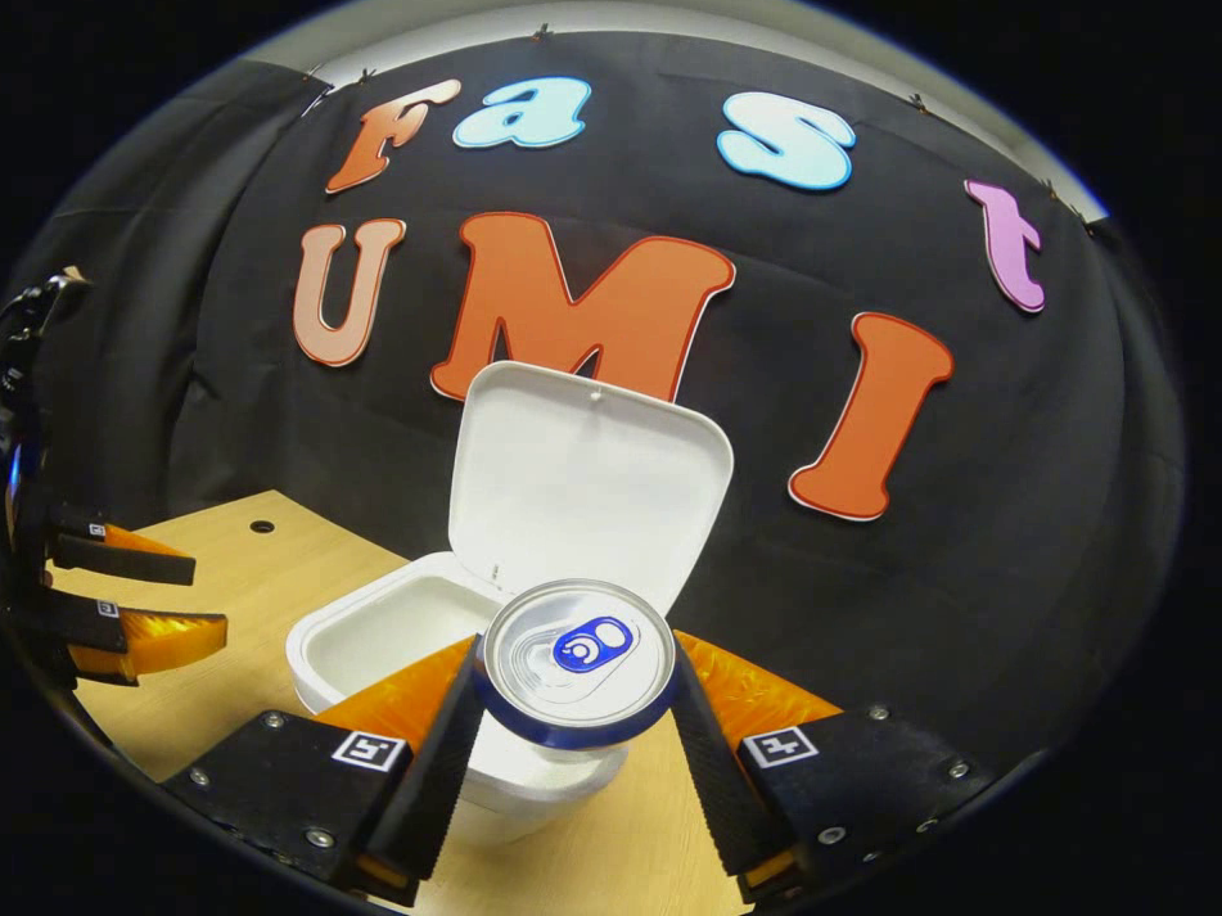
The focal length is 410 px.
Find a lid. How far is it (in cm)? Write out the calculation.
Position in the image: (593, 468)
Edges: (454, 462), (712, 525)
Apparent span = sqrt((712 - 454)^2 + (525 - 462)^2) = 266 px
Physical span ≈ 17.9 cm
Distance from the camera = focal length * physical span / apparent span = 410 * 17.9 / 266 = 27.6 cm
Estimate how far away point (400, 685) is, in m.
0.101
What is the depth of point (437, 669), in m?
0.114
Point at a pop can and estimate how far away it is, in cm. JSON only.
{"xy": [575, 660], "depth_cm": 11.8}
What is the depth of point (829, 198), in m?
0.297
